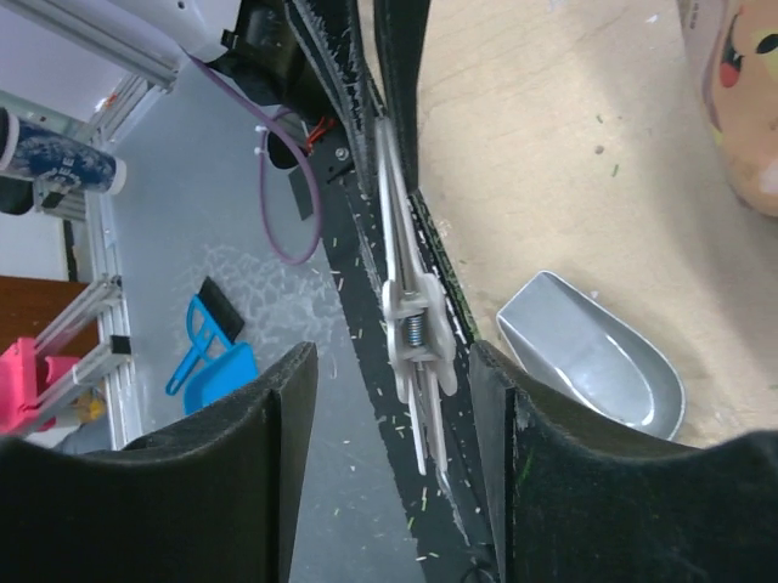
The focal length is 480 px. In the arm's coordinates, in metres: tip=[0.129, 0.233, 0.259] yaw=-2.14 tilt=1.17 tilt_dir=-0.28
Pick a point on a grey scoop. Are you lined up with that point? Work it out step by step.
Grey scoop: pixel (565, 340)
Spot straight below the gripper: (434, 352)
Error right in the image ≈ -0.010 m (as if seen from straight overhead; perspective puts the point's pixel right of the landing spot)
Error up in the image ≈ 0.021 m
Image right, in the arm's axes = (cos(yaw), sin(yaw)) = (cos(-2.14), sin(-2.14)) = (-0.539, -0.842)
Image up, in the arm's axes = (-sin(yaw), cos(yaw)) = (0.842, -0.539)
Move = error right × image right + error up × image up = -0.010 × (-0.539, -0.842) + 0.021 × (0.842, -0.539) = (0.023, -0.003) m
New position = tip + move = (0.129, 0.233) + (0.023, -0.003) = (0.152, 0.230) m
Distance to move = √(0.023² + (-0.003)²) = 0.023 m
Lined up (within 0.02 m)? 0.023 ≥ 0.02, so no
